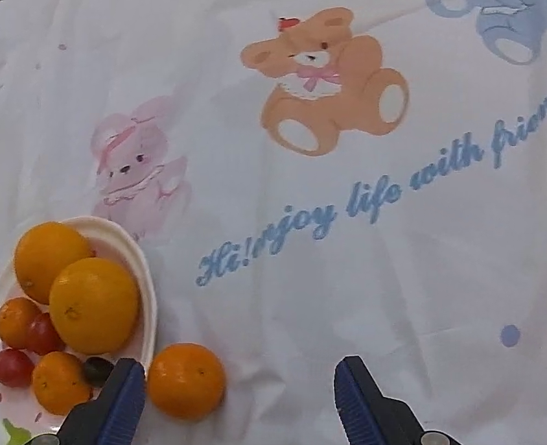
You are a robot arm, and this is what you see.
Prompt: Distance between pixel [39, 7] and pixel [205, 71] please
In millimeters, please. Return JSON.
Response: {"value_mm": 462}

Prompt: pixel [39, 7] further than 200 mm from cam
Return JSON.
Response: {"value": true}

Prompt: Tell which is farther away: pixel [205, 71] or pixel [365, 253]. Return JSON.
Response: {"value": "pixel [205, 71]"}

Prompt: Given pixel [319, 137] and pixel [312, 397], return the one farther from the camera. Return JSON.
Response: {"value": "pixel [319, 137]"}

